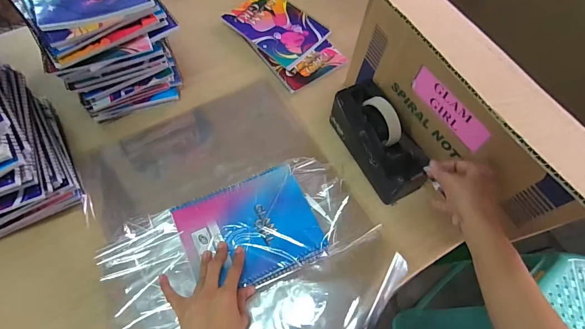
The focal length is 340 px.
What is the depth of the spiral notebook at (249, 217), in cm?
52.7
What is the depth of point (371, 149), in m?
0.558
